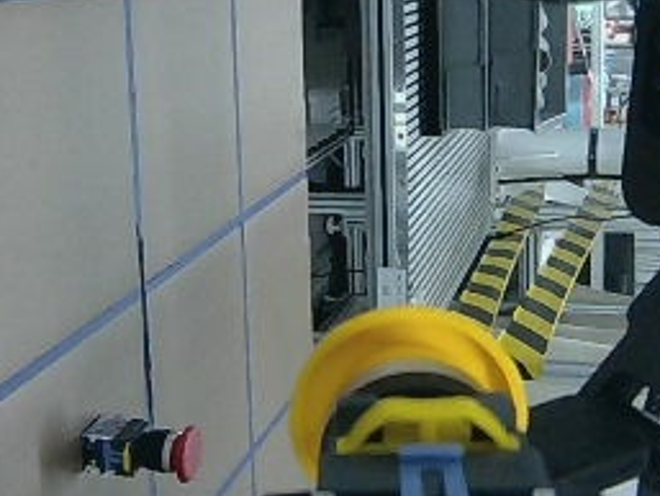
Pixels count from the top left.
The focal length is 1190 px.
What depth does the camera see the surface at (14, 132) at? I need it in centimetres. 73.5
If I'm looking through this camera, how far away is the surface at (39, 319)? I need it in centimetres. 78.4
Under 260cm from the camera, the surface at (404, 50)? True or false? true
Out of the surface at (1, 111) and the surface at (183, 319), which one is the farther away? surface at (183, 319)
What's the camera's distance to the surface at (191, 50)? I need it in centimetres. 101.6
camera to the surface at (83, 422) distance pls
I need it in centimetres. 85.3
